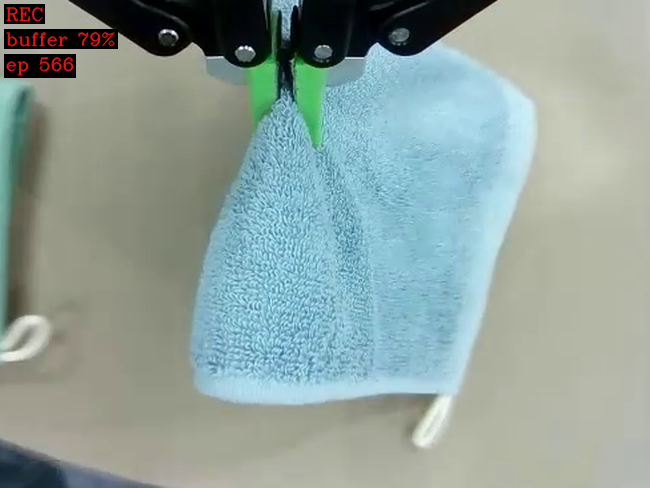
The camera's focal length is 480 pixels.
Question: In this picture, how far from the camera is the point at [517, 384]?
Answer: 257 mm.

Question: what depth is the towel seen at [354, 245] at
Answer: 144 mm.

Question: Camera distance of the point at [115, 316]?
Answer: 237 mm.

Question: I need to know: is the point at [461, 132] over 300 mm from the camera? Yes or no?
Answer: No.

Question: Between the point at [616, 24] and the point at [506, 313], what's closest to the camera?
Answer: The point at [506, 313].

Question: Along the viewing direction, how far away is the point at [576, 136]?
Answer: 290 mm.

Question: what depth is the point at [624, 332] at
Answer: 271 mm.

